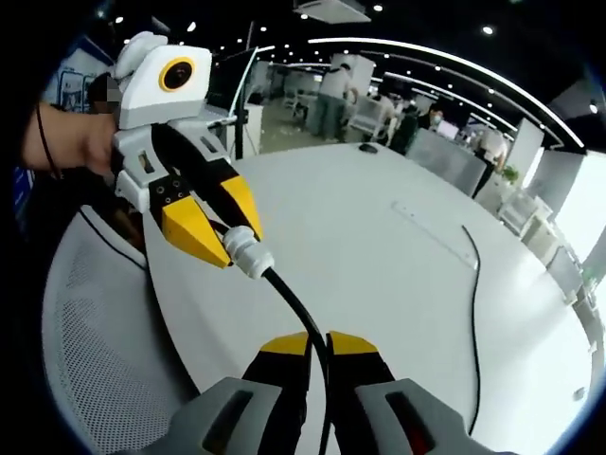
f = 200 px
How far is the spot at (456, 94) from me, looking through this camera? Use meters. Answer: It's 2.999 m away.
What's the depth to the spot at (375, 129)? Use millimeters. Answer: The depth is 2479 mm.
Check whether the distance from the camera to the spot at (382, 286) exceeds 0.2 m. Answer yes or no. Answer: Yes.
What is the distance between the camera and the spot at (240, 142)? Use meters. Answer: It's about 0.694 m away.
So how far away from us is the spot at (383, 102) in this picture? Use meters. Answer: That's 2.327 m.
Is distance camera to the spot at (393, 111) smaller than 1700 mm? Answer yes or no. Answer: No.
